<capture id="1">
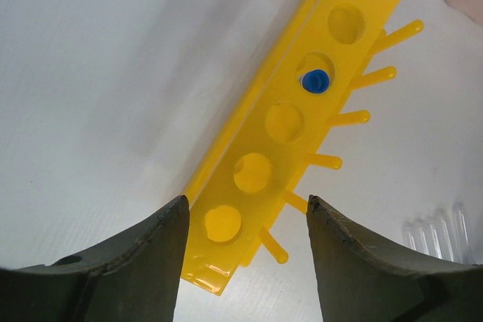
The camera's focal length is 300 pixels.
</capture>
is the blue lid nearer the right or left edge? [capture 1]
Right
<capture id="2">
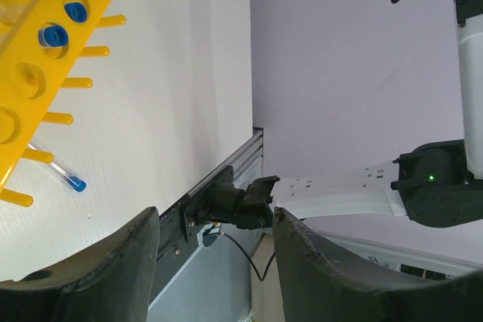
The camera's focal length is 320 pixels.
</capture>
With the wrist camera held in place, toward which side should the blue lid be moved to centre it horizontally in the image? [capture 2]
Right
